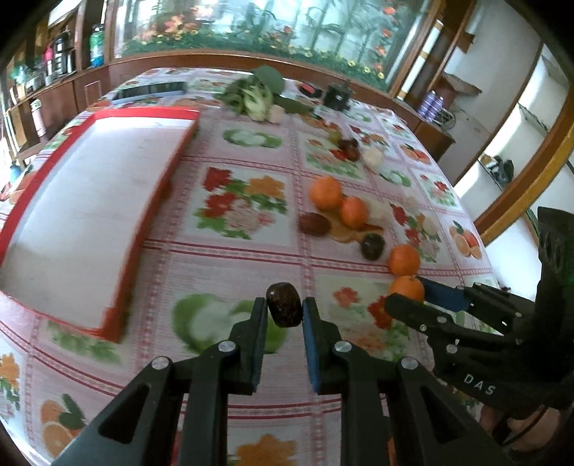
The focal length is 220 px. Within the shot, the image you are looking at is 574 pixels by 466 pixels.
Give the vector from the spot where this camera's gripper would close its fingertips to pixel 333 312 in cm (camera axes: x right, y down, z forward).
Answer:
(4.1, 1.9, 4.4)

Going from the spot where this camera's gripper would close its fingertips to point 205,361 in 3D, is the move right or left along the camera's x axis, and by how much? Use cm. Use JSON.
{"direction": "left", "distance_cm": 2.8}

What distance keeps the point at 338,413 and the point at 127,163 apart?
1.069 ft

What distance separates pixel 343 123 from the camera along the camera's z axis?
0.41 meters

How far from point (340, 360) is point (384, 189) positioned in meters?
0.29

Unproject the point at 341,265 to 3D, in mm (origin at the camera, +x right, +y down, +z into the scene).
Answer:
(54, 18, 202)

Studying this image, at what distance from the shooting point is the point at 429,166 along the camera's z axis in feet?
1.32

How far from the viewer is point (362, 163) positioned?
326 millimetres

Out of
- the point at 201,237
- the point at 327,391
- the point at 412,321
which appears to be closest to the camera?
the point at 327,391

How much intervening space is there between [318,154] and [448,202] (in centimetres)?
27.9

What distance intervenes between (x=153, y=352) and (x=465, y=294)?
241 millimetres

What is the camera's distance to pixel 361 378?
6.0 centimetres

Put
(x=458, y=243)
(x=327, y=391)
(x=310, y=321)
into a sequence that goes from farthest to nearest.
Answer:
(x=458, y=243), (x=310, y=321), (x=327, y=391)

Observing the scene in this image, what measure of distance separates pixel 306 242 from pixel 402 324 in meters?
0.13

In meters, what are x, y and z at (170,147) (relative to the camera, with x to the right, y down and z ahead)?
(-0.143, -0.125, 0.231)

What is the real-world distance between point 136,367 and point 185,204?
0.15 m

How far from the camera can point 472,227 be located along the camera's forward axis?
313 millimetres

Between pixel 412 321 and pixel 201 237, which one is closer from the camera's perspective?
pixel 412 321

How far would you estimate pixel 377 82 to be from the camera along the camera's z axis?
3.366 feet

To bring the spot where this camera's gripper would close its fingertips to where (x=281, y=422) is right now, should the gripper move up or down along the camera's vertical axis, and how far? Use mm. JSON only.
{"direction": "down", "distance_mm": 84}

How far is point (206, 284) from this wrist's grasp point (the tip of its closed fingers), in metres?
0.07

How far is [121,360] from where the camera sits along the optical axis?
10.8cm

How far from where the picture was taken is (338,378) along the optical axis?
0.220 feet

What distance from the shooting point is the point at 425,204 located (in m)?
0.32

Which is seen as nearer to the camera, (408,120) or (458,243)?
(458,243)

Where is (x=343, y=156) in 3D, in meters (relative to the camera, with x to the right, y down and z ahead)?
(0.095, -0.145, 0.321)

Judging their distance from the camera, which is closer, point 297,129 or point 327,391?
point 327,391
